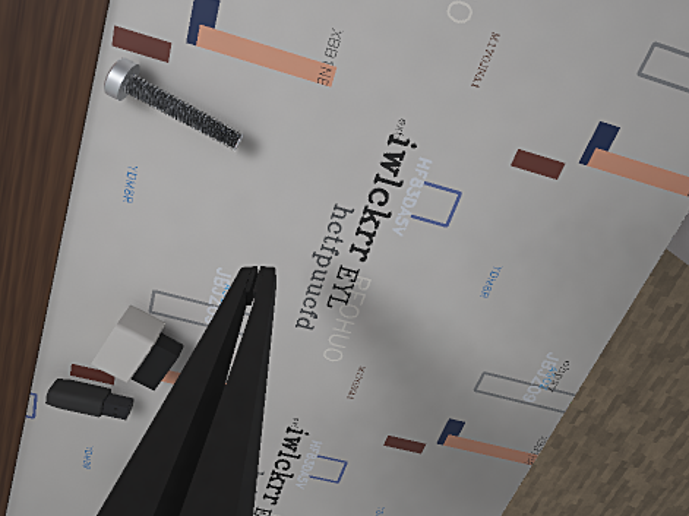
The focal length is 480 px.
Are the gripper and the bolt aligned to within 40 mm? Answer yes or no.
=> No
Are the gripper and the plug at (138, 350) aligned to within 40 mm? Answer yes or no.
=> No
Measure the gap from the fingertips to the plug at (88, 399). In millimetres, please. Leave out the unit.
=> 131
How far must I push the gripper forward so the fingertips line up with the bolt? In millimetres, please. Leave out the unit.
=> 34
